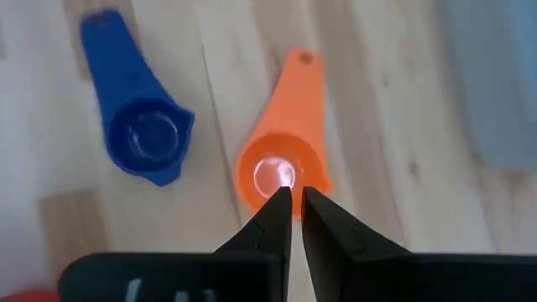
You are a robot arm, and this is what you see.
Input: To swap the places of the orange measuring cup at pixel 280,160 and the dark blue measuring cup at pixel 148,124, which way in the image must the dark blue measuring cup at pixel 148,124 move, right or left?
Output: right
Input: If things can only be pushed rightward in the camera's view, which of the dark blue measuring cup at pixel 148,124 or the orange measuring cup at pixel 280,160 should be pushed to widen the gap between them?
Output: the orange measuring cup
